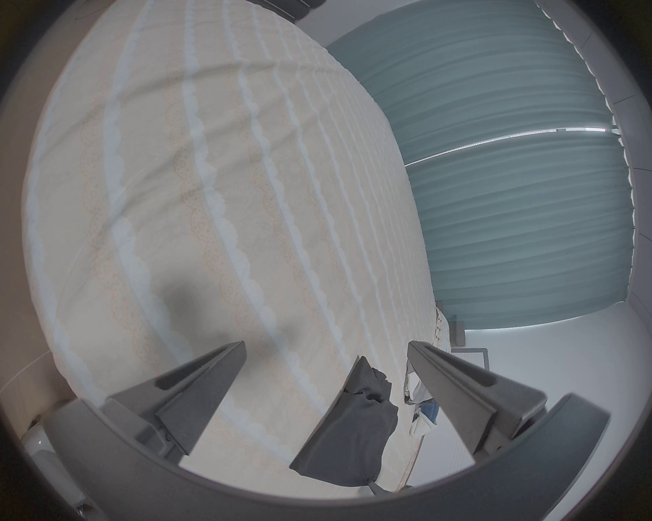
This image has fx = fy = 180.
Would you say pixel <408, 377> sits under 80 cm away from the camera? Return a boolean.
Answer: True
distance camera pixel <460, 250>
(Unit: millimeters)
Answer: 1306 mm
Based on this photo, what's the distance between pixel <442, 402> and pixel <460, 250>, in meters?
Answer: 1.697 m
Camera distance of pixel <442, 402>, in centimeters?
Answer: 5.2 cm
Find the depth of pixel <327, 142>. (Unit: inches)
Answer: 11.2 in
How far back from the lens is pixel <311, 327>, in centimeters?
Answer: 20.0 cm
